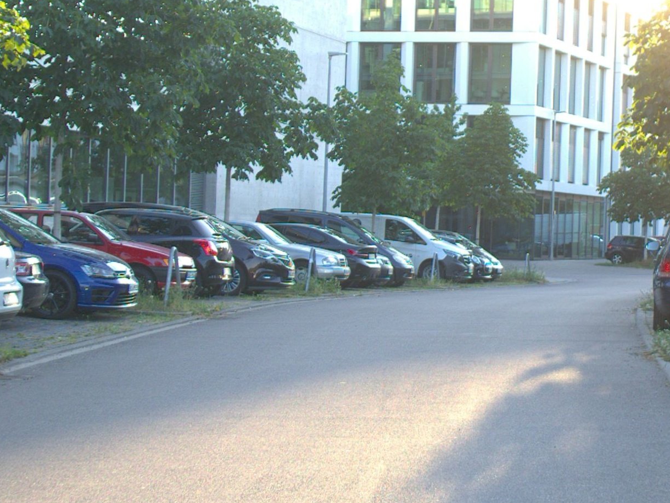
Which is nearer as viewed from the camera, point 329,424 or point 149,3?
point 329,424

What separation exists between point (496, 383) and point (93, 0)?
1278 centimetres

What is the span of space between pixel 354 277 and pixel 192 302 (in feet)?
37.6

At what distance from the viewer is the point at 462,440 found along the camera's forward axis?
12.1m

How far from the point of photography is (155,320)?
24054 millimetres

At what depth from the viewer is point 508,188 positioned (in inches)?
2411

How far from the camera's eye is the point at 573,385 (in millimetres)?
15673

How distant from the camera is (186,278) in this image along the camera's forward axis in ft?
88.9

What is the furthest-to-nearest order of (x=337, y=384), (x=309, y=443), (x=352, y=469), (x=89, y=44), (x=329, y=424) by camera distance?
(x=89, y=44)
(x=337, y=384)
(x=329, y=424)
(x=309, y=443)
(x=352, y=469)

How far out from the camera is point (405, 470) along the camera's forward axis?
10716 mm

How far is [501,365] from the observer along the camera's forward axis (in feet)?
57.5

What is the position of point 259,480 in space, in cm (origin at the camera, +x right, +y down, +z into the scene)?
(-41, 123, 1023)

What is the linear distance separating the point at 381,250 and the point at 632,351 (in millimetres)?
22647

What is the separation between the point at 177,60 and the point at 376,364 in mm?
11085

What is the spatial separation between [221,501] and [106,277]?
14995 mm

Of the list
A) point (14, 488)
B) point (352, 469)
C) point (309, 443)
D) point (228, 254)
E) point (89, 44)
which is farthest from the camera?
point (228, 254)

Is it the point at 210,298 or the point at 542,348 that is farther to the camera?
the point at 210,298

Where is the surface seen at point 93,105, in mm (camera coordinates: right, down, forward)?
(-3493, -2092, 27203)

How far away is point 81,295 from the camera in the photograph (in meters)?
24.4

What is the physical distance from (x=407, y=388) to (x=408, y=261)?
31.4 m

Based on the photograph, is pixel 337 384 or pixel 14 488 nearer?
pixel 14 488

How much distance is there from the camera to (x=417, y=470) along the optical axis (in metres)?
10.7

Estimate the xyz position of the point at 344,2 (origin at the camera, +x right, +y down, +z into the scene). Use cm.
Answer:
(31, -834, 6337)
